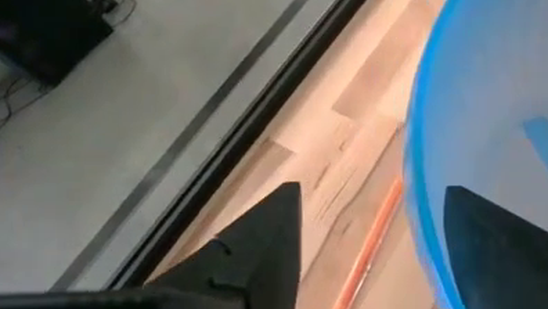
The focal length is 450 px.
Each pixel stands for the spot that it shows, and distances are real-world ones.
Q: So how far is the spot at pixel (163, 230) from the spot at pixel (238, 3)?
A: It's about 195.4 cm.
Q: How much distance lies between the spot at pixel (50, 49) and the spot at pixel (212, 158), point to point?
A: Straight line: 227.9 cm.
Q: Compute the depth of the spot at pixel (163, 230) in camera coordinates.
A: The camera is 43.1 cm from the spot at pixel (163, 230).
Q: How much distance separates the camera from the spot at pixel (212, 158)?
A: Looks like 45.2 cm.
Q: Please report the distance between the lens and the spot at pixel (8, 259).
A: It's 193.1 cm away.
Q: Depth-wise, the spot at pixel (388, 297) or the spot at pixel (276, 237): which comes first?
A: The spot at pixel (276, 237) is closest.
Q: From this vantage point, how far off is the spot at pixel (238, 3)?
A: The depth is 220.6 cm.
